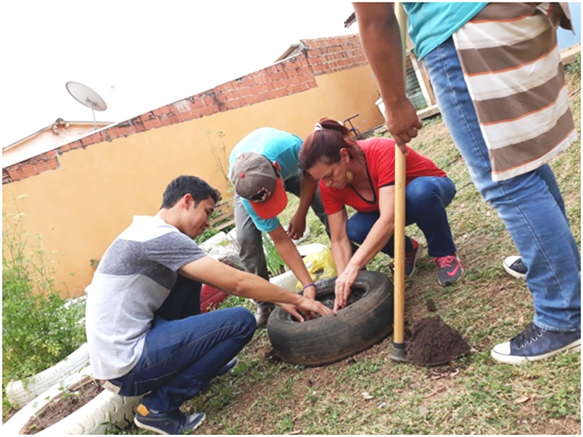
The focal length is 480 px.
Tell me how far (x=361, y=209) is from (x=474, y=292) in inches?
33.6

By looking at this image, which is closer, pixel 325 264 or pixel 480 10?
pixel 480 10

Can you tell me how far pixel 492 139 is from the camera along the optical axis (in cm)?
170

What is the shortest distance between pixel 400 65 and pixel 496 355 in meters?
1.28

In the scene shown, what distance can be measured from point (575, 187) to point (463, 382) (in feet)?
7.04

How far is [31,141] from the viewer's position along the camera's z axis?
14.9 m

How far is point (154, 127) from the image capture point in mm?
8602

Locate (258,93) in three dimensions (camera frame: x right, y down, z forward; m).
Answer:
(-0.71, -2.67, 10.24)

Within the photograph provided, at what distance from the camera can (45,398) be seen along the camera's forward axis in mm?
3041

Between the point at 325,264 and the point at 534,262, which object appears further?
the point at 325,264

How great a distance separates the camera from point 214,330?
2.62 metres

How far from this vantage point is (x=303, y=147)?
9.14ft

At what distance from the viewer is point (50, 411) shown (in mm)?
3025

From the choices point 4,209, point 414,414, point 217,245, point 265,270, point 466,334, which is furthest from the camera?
point 4,209

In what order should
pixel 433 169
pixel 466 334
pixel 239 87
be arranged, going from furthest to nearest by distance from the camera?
pixel 239 87 > pixel 433 169 > pixel 466 334

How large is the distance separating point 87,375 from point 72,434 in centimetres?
63

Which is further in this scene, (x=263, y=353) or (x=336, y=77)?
(x=336, y=77)

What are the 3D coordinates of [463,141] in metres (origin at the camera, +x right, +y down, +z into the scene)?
(0.66, -0.29, 1.83)

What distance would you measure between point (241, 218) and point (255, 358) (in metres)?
1.02

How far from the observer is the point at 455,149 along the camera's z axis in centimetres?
600

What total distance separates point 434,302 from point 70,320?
9.42 feet

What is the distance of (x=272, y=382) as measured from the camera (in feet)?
9.04

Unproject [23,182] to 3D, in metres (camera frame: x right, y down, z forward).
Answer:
(-4.01, -0.53, 7.19)
